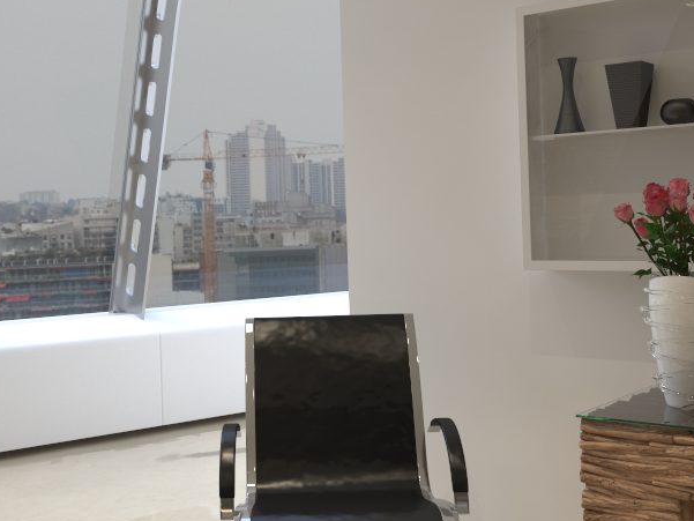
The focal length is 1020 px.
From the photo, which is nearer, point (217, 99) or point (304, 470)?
point (304, 470)

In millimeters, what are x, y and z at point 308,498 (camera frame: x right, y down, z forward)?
(-129, 792, 3457)

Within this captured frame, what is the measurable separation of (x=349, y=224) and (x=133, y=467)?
6.91ft

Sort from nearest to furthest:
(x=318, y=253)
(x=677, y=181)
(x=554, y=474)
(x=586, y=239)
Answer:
1. (x=677, y=181)
2. (x=586, y=239)
3. (x=554, y=474)
4. (x=318, y=253)

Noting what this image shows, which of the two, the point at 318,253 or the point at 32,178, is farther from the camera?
the point at 318,253

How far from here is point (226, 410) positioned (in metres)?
6.68

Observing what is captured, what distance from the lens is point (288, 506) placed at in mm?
3182

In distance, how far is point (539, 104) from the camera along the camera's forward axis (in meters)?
3.59

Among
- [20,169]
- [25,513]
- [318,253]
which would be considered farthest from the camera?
[318,253]

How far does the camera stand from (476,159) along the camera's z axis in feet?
12.9

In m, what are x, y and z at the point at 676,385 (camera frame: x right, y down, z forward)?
(0.92, 0.35, 2.98)

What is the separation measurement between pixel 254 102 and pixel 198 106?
17.8 inches

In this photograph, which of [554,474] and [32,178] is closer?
[554,474]

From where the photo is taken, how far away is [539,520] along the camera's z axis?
152 inches

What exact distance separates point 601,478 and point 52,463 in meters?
3.63

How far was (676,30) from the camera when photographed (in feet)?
10.8

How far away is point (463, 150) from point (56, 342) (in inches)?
119

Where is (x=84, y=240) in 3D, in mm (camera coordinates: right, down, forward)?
(-1666, -123, 6407)

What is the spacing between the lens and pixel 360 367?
371cm

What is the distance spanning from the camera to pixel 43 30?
19.1ft

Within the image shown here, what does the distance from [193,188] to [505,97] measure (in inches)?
133

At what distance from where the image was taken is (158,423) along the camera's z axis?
6345 mm

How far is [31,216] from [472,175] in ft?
10.6
